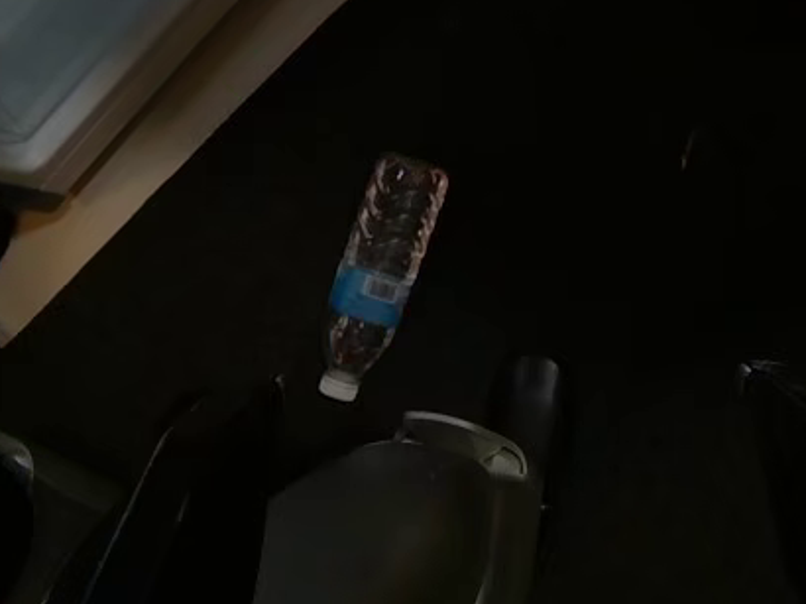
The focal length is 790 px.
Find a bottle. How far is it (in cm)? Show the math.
Position in the image: (380, 272)
Endpoints: (333, 397), (416, 160)
Size in pixels = √((416 - 333)² + (397 - 160)²) = 251 px
Real size ≈ 20.2 cm
Distance from the camera = focal length × real size / size in pixels = 790 × 20.2 / 251 = 63.6 cm
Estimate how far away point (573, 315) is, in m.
0.627
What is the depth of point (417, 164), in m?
0.634
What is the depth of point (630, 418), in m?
0.626
